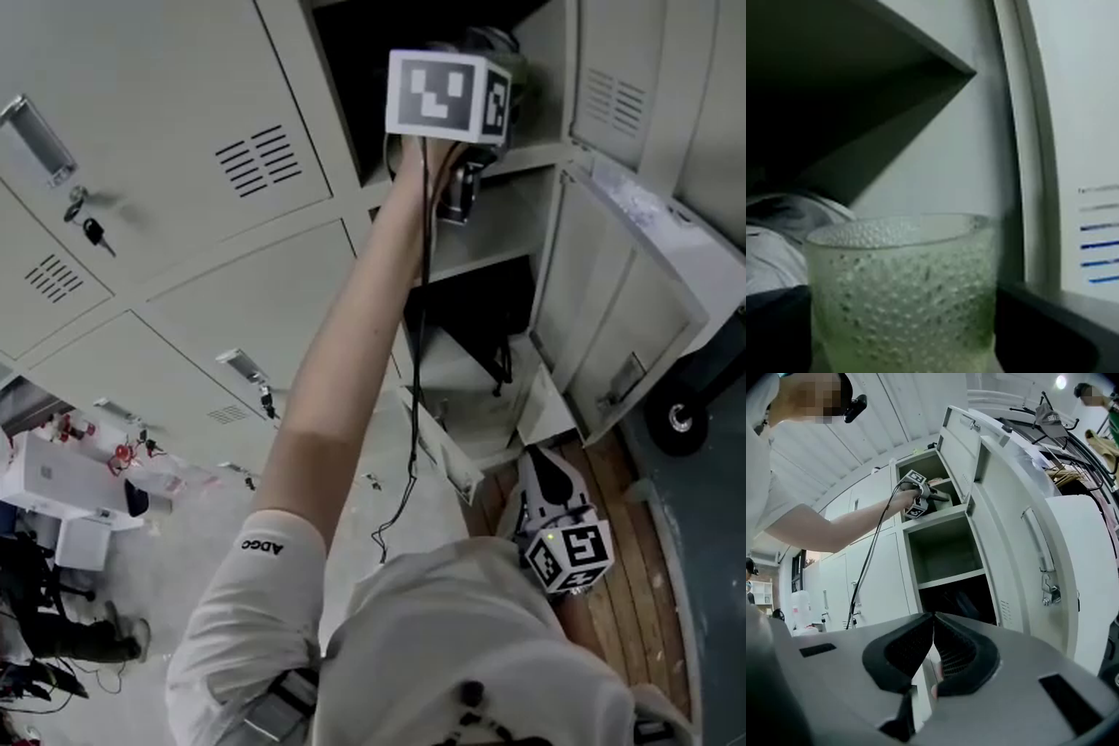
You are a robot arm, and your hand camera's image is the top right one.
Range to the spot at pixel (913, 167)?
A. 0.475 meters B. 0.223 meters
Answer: B
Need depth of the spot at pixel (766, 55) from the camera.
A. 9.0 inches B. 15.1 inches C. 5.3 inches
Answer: C
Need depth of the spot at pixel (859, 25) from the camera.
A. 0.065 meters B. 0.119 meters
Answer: B
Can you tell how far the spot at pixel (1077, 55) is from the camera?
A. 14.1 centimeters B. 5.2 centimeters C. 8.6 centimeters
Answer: A
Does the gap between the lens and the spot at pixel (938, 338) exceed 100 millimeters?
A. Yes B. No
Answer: B
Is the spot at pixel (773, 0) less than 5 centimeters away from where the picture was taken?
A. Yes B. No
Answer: B
